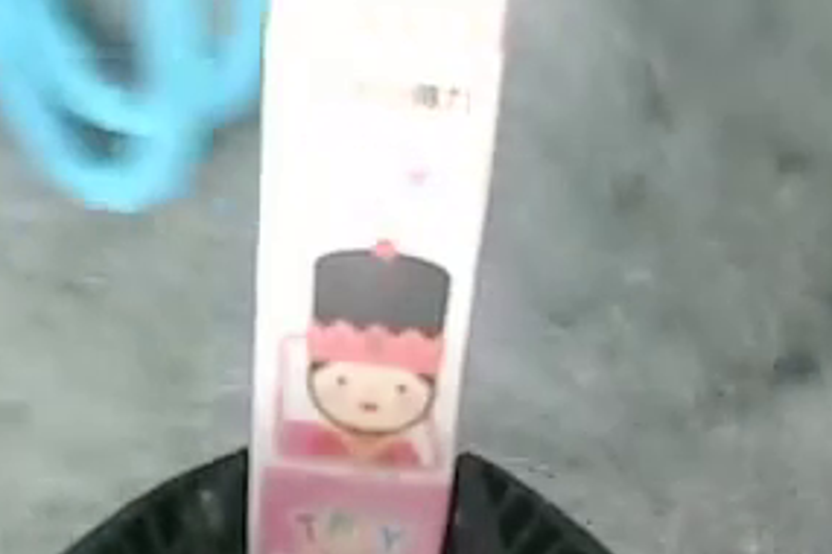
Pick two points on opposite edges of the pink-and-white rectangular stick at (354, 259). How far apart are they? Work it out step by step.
True size ≈ 1.9 cm
Edge pixels: (256, 251), (475, 270)
Size in the image = √((475 − 256)² + (270 − 251)²) = 220 px
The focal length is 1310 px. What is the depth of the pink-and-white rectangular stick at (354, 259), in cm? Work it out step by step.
Distance = focal length × true size / size in the image = 1310 × 1.9 / 220 = 11.3 cm
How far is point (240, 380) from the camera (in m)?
0.208
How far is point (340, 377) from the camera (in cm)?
11.8
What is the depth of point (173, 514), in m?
0.119
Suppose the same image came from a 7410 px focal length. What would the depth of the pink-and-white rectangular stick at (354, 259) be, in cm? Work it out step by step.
Distance = focal length × true size / size in the image = 7410 × 1.9 / 220 = 64.0 cm
